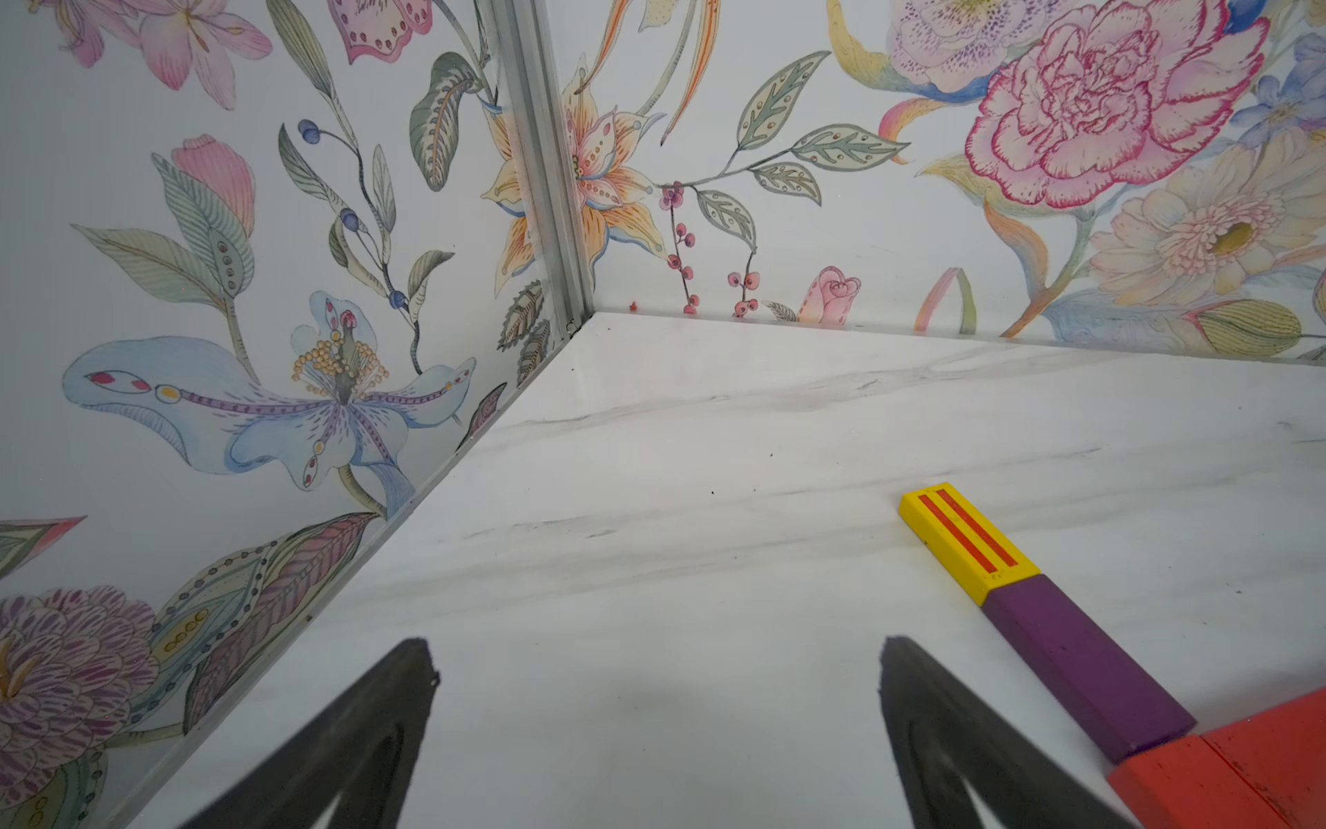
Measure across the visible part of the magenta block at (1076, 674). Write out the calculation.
Real size ≈ 3.1 cm
Opposite edges: (1055, 696), (1111, 639)
Apparent size = √((1111 − 1055)² + (696 − 639)²) = 80 px
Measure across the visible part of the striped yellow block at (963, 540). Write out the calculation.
Real size ≈ 3.1 cm
Opposite edges: (940, 562), (987, 520)
Apparent size = √((987 − 940)² + (562 − 520)²) = 63 px
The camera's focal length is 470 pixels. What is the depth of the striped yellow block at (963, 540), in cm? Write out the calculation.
Depth = focal length × real size ÷ apparent size = 470 × 3.1 ÷ 63 = 23.1 cm
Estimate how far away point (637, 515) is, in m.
0.271
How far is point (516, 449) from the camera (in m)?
0.328
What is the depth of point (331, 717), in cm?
7.2
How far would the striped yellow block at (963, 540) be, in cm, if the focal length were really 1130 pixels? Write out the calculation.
Depth = focal length × real size ÷ apparent size = 1130 × 3.1 ÷ 63 = 55.6 cm
